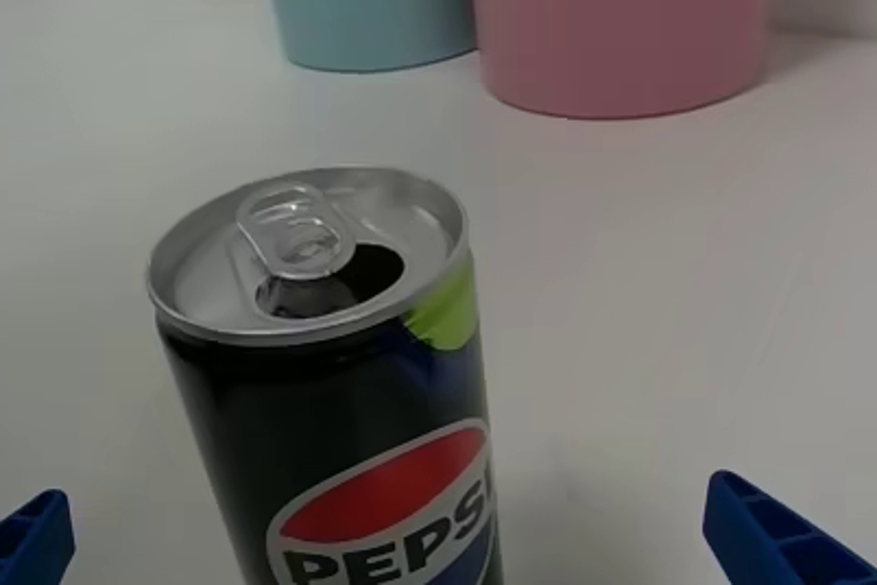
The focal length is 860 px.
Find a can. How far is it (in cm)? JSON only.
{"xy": [328, 372], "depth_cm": 12.1}
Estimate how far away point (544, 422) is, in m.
0.243
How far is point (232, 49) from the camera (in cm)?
60.3
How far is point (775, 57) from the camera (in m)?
0.456
